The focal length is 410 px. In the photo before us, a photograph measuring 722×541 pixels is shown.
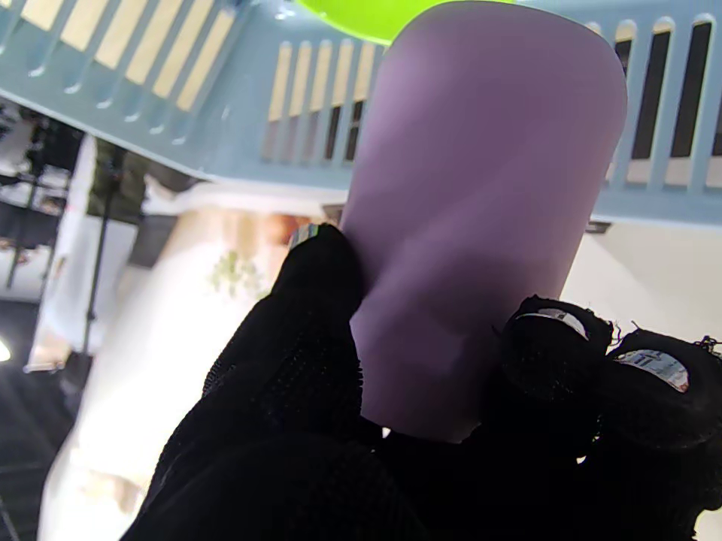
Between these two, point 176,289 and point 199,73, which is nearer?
point 199,73

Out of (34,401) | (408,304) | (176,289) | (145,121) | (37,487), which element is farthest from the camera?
(34,401)

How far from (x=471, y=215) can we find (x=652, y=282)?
311 mm

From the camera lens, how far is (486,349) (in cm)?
11.1

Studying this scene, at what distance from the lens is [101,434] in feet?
3.10

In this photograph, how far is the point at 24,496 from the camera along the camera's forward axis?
3.22 m

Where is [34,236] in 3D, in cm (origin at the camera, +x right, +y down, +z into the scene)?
(-232.3, -24.1, 310.3)

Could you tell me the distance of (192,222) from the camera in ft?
2.88

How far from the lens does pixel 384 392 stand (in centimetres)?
11.6

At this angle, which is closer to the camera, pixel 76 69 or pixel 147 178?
pixel 76 69

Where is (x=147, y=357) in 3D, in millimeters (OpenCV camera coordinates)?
(-445, 183, 893)

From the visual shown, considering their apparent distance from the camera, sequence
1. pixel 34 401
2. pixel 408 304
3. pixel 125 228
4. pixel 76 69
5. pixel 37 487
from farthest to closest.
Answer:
1. pixel 34 401
2. pixel 37 487
3. pixel 125 228
4. pixel 76 69
5. pixel 408 304

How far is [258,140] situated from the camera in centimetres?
36.7

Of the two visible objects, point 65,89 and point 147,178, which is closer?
point 65,89

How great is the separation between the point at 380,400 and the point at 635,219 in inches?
8.15

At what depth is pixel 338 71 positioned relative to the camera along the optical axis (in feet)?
1.12

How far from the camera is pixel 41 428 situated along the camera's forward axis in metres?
3.90

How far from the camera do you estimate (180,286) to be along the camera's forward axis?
0.87 meters

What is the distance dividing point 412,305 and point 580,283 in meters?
0.32

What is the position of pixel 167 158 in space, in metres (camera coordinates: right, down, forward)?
(-0.158, -0.092, 0.354)

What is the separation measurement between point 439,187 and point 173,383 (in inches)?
34.13

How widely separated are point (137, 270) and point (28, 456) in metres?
3.68

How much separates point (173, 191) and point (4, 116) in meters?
3.34
